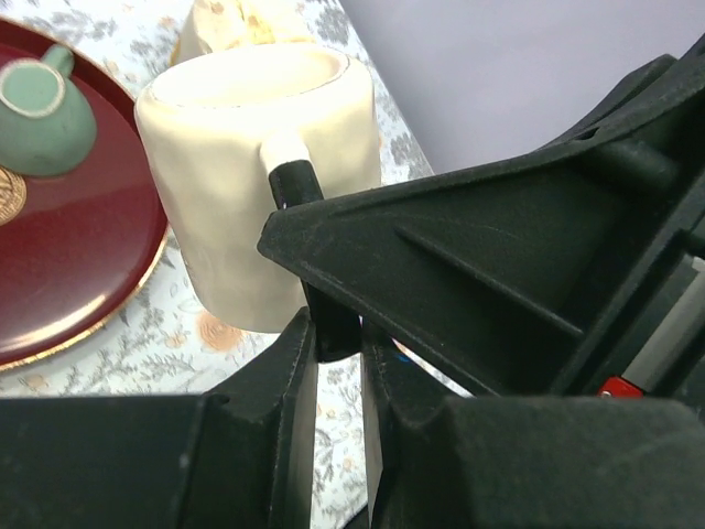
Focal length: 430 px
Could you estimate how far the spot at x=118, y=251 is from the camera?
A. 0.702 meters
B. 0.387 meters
B. 0.387 meters
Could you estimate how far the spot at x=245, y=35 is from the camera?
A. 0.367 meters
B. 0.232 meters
A. 0.367 meters
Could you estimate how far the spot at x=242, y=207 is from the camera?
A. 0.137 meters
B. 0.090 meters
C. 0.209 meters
A. 0.137 meters
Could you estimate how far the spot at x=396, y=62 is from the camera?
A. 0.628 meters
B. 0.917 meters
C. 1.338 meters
A. 0.628 meters
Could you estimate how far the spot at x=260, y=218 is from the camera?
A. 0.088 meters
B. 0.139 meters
B. 0.139 meters
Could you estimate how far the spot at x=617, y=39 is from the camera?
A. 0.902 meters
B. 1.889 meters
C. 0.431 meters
C. 0.431 meters
